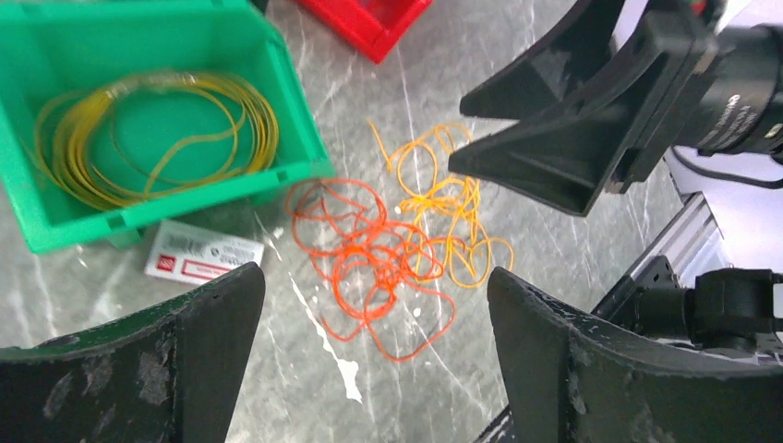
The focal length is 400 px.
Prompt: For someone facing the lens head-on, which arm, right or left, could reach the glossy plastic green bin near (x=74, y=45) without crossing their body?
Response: right

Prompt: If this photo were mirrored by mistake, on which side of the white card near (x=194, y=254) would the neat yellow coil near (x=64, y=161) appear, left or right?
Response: right

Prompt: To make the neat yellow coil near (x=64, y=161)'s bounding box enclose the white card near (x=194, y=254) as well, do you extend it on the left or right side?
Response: right

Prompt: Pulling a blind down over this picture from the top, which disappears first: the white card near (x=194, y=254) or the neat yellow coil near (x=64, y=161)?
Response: the neat yellow coil

